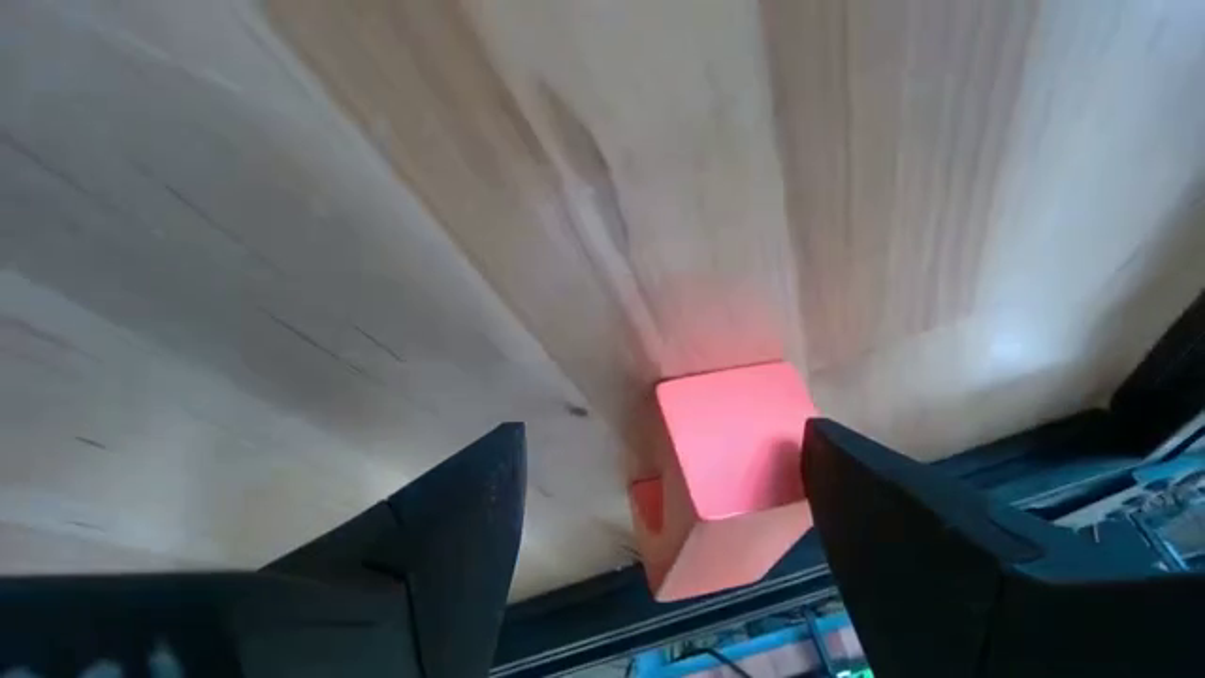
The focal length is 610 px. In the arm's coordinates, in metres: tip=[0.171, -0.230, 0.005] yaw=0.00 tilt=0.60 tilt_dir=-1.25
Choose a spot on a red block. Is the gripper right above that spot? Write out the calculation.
Red block: at (735, 437)
Going straight down, the gripper lands at: (671, 444)
Offset right in the picture ~ 0.013 m
Offset up in the picture ~ -0.004 m
Picture right, in the arm's axes = (cos(yaw), sin(yaw)) = (cos(0.00), sin(0.00)) = (1.000, 0.000)
Picture up, in the arm's axes = (-sin(yaw), cos(yaw)) = (0.000, 1.000)
Move = offset right * picture right + offset up * picture up = 0.013 * (1.000, 0.000) + (-0.004) * (0.000, 1.000) = (0.013, -0.004) m
New position = tip + move = (0.171, -0.230) + (0.013, -0.004) = (0.184, -0.234) m
Distance to move = sqrt(0.013**2 + (-0.004)**2) = 0.014 m
Lined up (within 0.02 m)? 0.014 < 0.02, so yes
